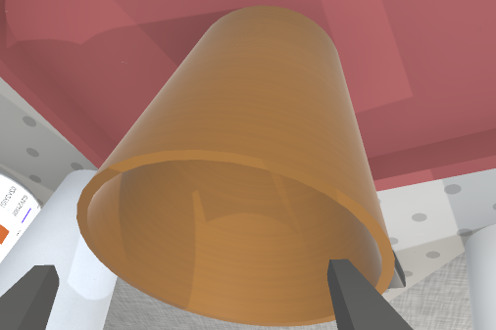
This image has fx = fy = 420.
Moving straight along its axis, the tool tip reaches the level of the cup located at (237, 212) after 5.4 cm.
The side of the gripper that the tray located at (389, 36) is on is the right.
The TCP must translate sideways to align with the cup located at (59, 250), by 7.5 cm left.
The cup located at (237, 212) is positioned to the gripper's right.
Right now, the spot at (414, 127) is 12.6 cm from the gripper tips.
To line up with the spot at (418, 70), the gripper must shift right.
